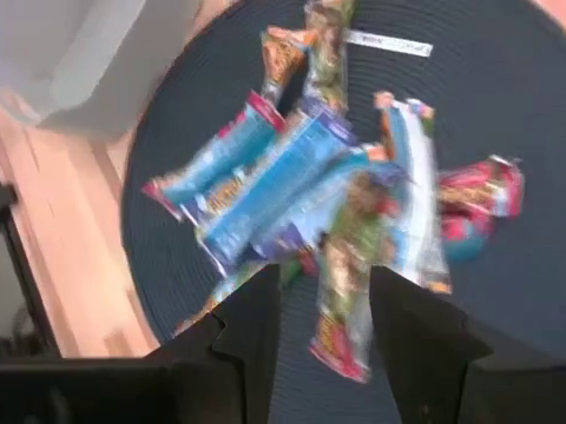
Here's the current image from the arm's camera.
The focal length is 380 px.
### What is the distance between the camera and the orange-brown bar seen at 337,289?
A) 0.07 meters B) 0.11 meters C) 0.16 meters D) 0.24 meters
D)

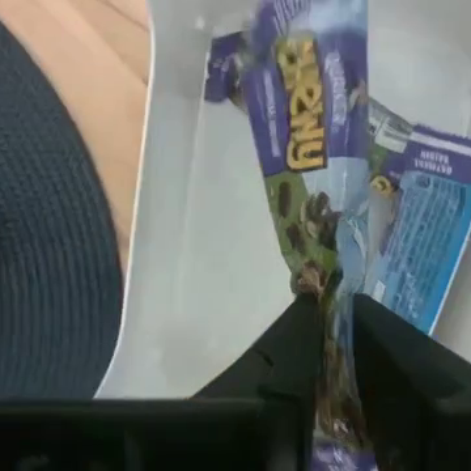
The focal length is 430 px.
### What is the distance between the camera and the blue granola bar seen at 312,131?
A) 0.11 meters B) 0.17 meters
A)

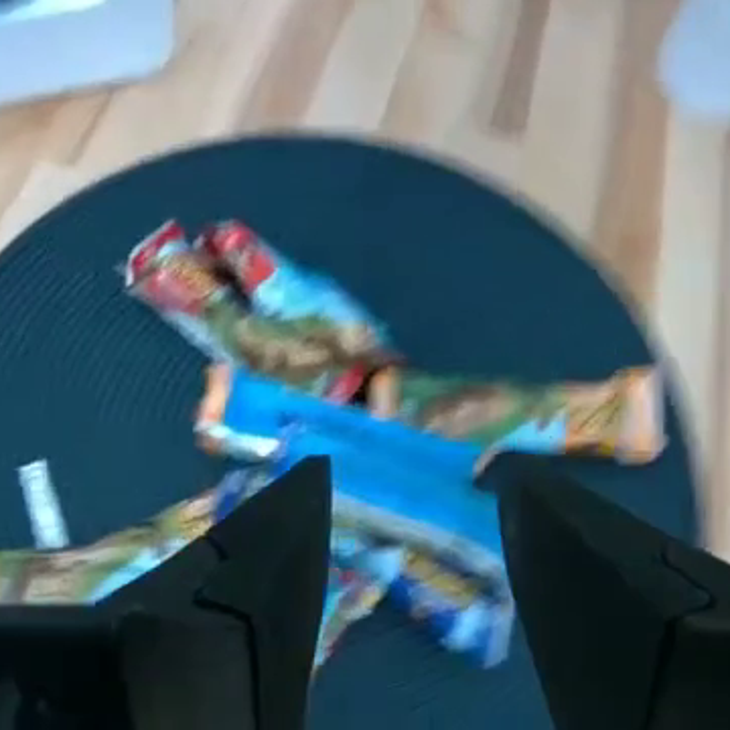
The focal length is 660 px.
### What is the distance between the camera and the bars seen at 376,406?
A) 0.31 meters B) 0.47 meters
A)

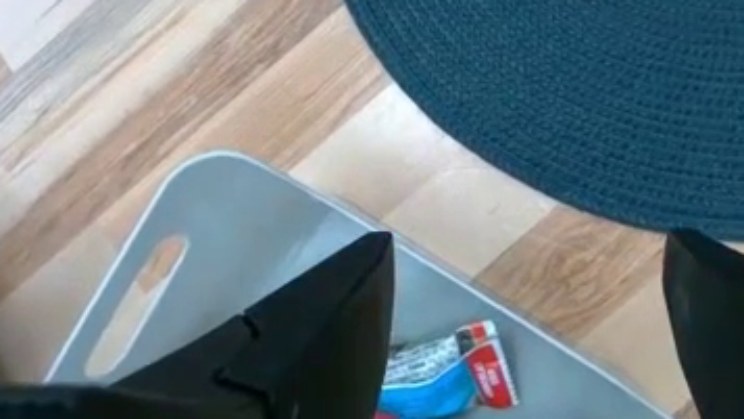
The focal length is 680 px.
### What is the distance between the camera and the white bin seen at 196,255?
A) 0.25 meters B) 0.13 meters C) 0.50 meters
A)

